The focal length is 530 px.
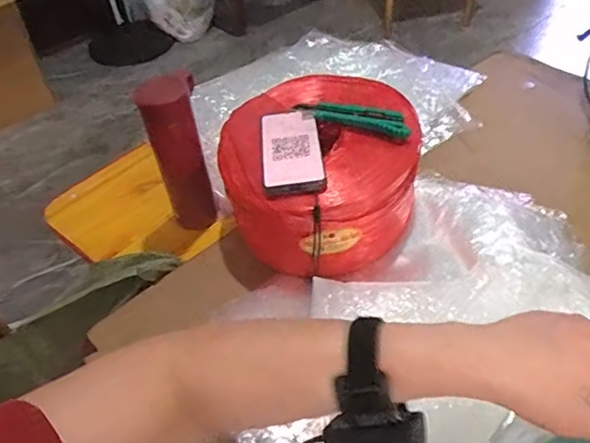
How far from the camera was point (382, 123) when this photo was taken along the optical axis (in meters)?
0.686

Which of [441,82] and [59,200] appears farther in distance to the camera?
[441,82]

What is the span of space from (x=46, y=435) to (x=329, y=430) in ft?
0.633

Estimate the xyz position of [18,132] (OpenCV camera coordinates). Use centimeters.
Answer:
(-110.2, -35.6, 213.9)

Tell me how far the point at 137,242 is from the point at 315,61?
495mm

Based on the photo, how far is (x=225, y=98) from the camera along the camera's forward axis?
0.950 m

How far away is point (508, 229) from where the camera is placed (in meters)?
0.680

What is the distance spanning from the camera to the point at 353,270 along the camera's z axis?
27.50 inches

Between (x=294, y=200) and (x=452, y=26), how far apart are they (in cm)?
243.3

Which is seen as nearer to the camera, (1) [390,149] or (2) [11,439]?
(2) [11,439]

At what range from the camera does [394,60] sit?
993 mm

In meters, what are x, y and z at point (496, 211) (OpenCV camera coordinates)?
(0.269, -0.014, 0.704)

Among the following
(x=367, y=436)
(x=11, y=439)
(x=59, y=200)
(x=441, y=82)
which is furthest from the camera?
(x=441, y=82)

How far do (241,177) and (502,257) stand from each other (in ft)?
1.111

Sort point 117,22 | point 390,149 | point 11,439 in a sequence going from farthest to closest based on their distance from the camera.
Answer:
point 117,22 → point 390,149 → point 11,439

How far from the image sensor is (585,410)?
1.092 feet

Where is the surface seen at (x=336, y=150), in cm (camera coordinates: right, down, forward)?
(5.3, -9.2, 68.4)

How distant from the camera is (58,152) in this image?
6.712 ft

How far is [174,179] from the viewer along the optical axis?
73.2 cm

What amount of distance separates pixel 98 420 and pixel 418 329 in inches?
8.28

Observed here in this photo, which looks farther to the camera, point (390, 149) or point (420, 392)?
point (390, 149)

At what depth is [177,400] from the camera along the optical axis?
33.6 cm

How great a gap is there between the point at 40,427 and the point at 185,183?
0.486 metres
